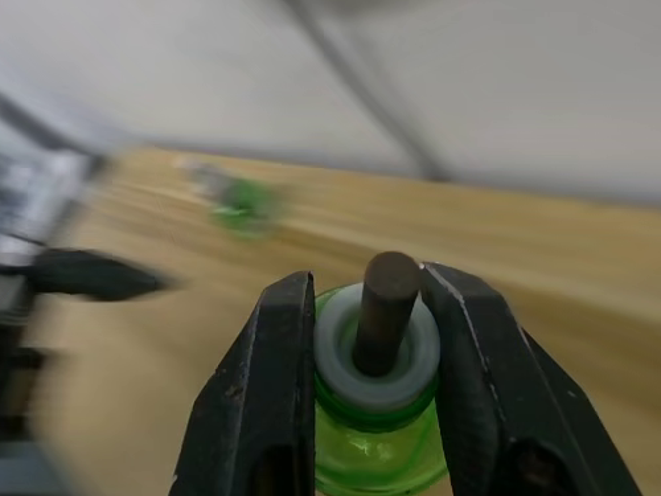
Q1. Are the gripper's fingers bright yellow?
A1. No, they're black.

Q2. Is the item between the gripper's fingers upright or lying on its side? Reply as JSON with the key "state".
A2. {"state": "upright"}

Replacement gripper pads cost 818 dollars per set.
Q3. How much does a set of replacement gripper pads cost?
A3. 818 dollars

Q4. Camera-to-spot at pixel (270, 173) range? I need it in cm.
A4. 41.8

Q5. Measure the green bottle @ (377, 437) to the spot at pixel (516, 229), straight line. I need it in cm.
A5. 21.0

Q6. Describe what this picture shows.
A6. Two black gripper fingers hold a small green bottle with a white collar and a dark rod sticking out of the top, above a wooden surface with a blurry green object and another dark mechanical part in the background.

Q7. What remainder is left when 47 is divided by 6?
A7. The remainder is 5, because 6 times 7 is 42.

